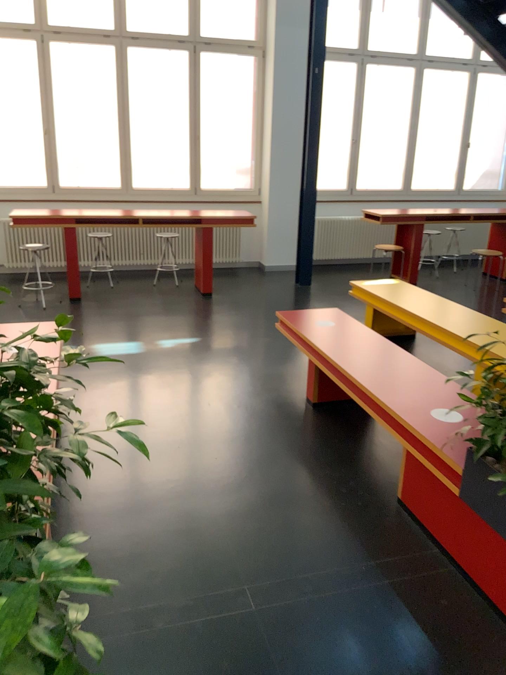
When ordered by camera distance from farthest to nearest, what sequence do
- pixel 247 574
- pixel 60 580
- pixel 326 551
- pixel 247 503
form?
pixel 247 503
pixel 326 551
pixel 247 574
pixel 60 580

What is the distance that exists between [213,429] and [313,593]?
133cm

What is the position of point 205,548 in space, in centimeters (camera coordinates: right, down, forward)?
(-19, 90, 233)

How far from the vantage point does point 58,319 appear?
1503mm

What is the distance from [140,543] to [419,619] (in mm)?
1120

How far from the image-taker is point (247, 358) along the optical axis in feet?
14.5

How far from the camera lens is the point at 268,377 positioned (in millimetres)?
4086

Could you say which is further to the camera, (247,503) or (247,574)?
(247,503)

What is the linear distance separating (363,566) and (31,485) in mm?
1651

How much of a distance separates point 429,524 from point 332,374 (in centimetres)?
98

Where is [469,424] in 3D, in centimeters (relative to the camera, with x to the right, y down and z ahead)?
(80, 35, 207)

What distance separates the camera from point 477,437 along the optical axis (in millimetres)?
2027

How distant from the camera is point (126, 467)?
2887mm

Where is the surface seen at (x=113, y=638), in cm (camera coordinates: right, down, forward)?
(-46, 103, 188)

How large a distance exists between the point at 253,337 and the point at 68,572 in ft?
12.9

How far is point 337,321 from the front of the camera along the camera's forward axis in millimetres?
3879

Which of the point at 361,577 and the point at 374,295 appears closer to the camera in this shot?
the point at 361,577

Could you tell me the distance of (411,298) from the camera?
185 inches

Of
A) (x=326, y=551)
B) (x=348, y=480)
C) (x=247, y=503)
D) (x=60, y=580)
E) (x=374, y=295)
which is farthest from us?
(x=374, y=295)

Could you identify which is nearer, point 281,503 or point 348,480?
point 281,503

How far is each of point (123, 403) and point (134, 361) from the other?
2.07ft

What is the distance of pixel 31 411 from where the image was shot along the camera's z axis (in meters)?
1.14

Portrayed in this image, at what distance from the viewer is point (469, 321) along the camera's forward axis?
396 cm
